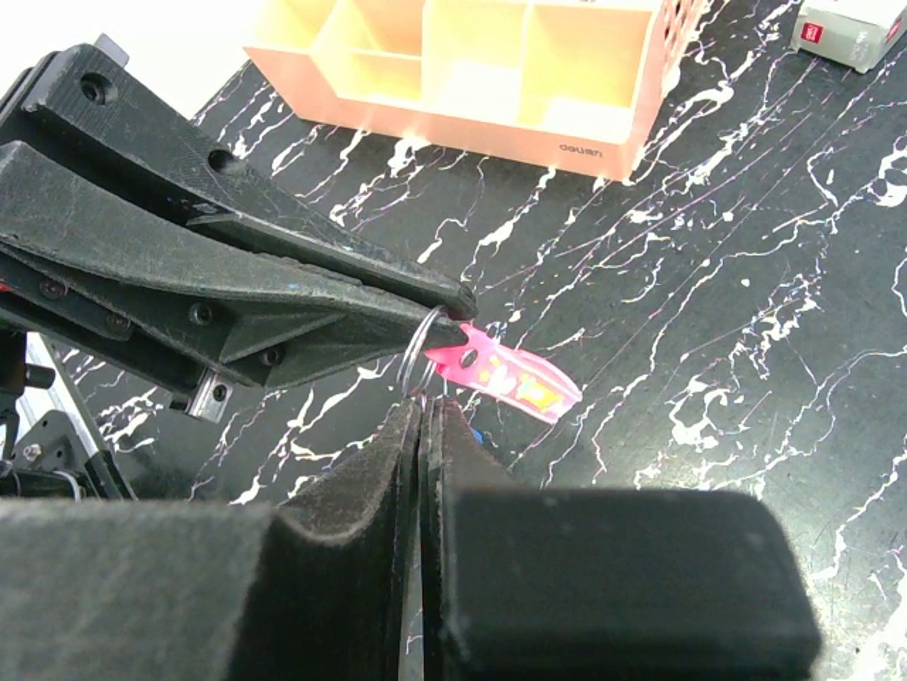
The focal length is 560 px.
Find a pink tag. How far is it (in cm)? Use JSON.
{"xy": [520, 379], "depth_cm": 17.5}
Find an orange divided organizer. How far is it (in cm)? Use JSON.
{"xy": [559, 84], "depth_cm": 41.9}
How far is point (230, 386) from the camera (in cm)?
19.5
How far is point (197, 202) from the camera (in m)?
0.149
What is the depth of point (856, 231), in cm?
33.4
